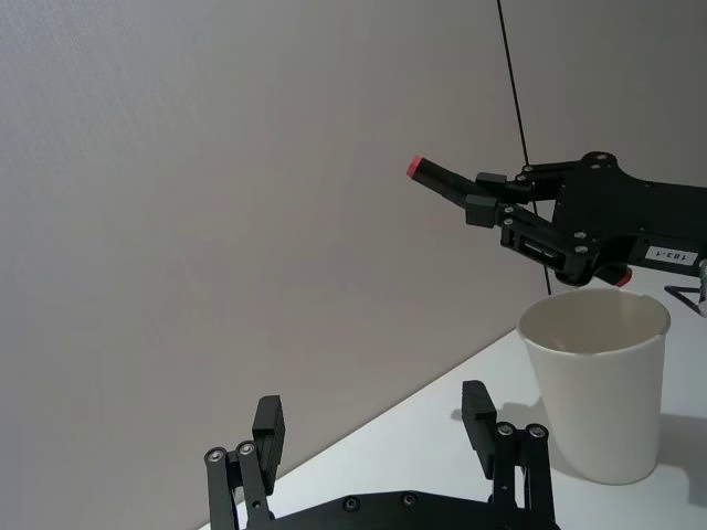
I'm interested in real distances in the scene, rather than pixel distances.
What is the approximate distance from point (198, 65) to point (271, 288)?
177 millimetres

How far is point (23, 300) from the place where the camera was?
28.1 centimetres

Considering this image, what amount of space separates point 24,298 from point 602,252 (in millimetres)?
343

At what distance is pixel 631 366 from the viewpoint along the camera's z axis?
0.251 meters

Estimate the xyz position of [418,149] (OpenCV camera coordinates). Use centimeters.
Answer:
(5.9, -10.2, 41.2)

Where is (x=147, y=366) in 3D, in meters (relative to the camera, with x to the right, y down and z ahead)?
(-0.155, 0.081, 0.322)

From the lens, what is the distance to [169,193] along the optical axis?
315 mm

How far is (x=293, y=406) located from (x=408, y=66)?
322 millimetres

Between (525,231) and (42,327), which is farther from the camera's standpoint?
(42,327)

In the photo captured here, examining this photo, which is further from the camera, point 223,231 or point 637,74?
point 637,74

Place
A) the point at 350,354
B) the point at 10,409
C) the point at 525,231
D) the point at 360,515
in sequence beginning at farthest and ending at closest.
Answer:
the point at 350,354 → the point at 10,409 → the point at 525,231 → the point at 360,515

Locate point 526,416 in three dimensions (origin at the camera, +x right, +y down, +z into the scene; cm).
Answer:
(14.9, 13.8, 37.7)

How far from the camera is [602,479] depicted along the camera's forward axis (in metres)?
0.292

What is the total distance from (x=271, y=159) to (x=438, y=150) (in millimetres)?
167

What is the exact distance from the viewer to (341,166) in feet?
1.237

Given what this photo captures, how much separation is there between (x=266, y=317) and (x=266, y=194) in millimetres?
101

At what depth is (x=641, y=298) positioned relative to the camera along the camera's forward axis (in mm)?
278

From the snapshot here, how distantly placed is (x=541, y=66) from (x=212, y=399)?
0.467 metres

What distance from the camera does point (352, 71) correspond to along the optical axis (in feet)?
1.215

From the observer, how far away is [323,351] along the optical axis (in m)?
0.390

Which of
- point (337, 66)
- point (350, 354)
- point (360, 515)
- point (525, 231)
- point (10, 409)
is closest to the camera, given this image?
point (360, 515)

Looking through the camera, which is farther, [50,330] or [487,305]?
[487,305]

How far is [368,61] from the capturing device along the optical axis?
37.6cm
